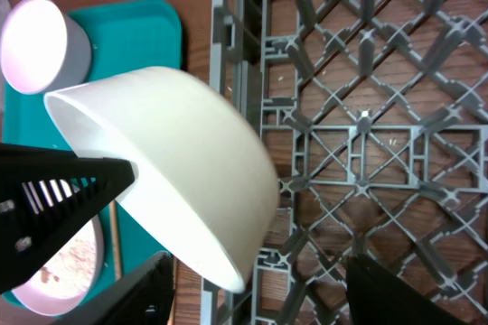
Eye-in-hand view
Q: To place the grey rack at (247,50) at the teal tray at (132,28), which direction across the image would it travel, left or right?
A: left
Q: Advancing 70 centimetres: do the gripper fingertips pass the teal tray at (132,28)?
A: yes
